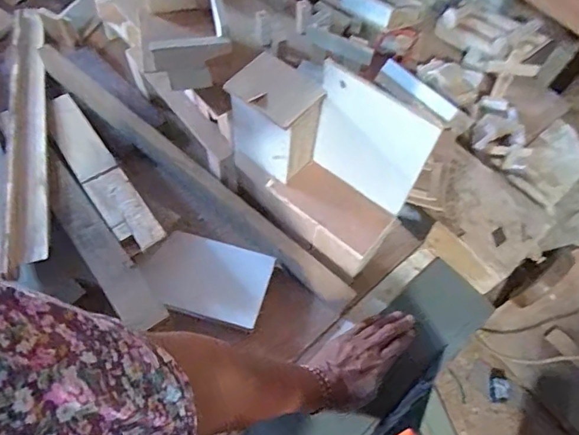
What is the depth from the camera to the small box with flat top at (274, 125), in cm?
46.9
